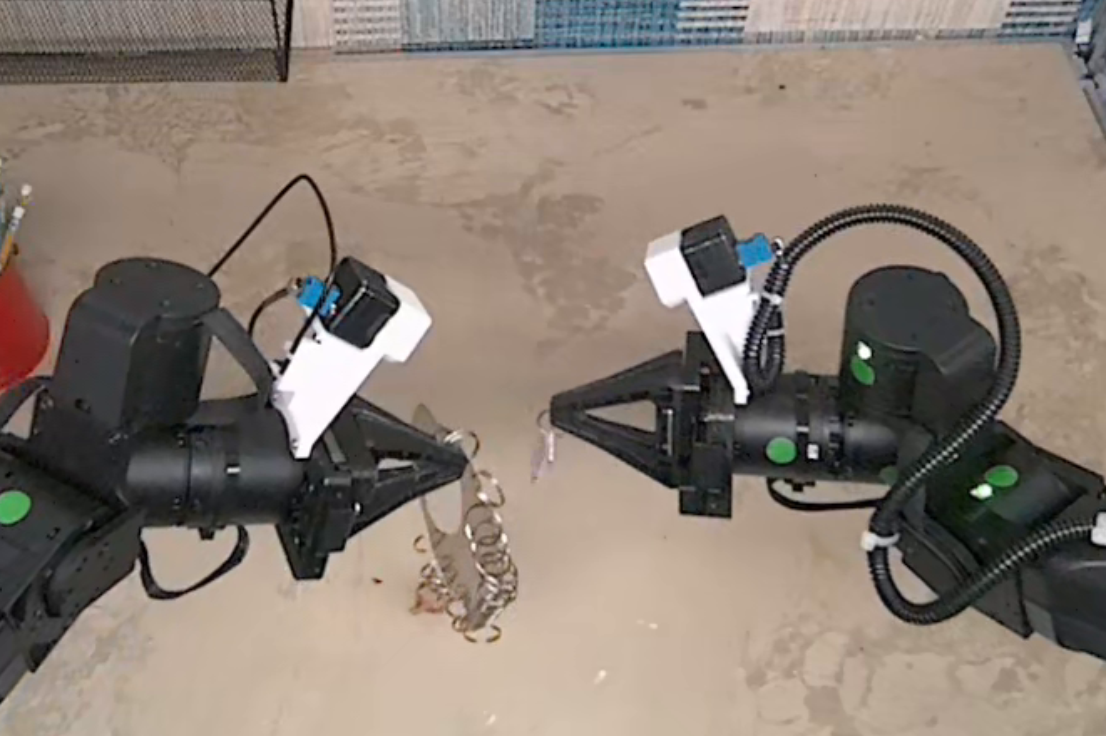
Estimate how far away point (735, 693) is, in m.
0.856
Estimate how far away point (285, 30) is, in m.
1.141
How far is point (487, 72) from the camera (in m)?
1.228
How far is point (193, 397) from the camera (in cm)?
58.1
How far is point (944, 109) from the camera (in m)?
1.203
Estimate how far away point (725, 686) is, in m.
0.860
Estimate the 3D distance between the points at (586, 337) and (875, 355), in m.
0.434
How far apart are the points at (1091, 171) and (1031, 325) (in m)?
0.190
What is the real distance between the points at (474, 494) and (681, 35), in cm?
70.2
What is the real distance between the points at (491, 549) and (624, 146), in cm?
55.5
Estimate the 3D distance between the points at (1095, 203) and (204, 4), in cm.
83.3
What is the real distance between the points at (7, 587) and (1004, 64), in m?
1.069
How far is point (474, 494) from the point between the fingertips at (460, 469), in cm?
1.7
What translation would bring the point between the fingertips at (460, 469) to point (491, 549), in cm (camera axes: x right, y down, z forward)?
1.6, 4.3, -0.2
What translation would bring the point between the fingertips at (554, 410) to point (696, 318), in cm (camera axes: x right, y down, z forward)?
7.0, -5.8, -5.6
